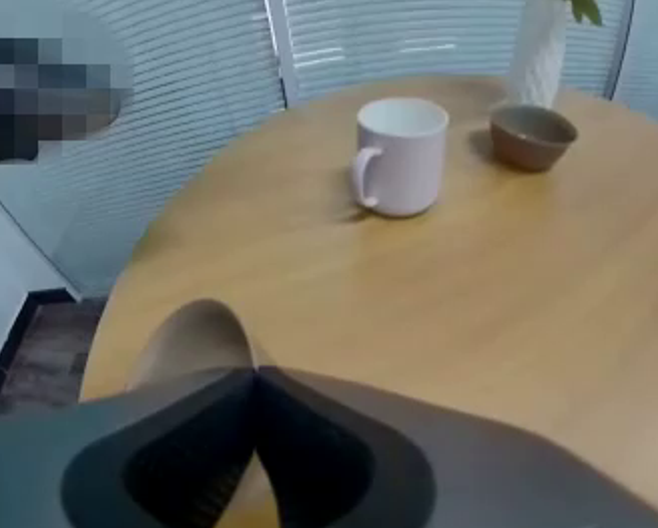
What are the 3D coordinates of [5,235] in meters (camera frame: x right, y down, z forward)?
(-1.314, -0.068, 0.798)

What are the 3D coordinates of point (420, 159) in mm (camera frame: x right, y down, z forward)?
(83, -89, 260)

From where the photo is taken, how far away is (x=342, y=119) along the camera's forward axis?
0.472 m

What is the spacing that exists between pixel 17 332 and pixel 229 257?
145.5 centimetres

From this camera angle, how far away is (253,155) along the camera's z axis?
41.7cm

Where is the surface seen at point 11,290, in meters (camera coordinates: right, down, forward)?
(-1.348, 0.173, 0.869)

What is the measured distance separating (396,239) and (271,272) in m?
0.123

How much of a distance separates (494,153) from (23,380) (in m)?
1.690

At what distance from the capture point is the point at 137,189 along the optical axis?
79.3 centimetres

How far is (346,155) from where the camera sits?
15.70 inches

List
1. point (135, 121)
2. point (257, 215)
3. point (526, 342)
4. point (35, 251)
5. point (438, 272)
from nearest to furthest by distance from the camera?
point (526, 342)
point (438, 272)
point (257, 215)
point (135, 121)
point (35, 251)

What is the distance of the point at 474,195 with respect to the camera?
333mm

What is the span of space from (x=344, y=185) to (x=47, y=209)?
1089 mm

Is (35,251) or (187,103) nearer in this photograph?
(187,103)

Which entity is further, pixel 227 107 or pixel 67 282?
pixel 67 282

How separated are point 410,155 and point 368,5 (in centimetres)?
56.5

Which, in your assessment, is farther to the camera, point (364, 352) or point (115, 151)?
point (115, 151)

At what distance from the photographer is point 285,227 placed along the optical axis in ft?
1.032

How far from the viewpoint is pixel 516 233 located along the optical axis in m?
0.295

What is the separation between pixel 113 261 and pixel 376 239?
1.161 metres

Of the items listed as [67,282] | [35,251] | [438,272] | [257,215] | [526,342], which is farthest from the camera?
[67,282]

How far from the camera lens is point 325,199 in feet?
1.117

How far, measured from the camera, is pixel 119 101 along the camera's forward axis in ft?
0.447
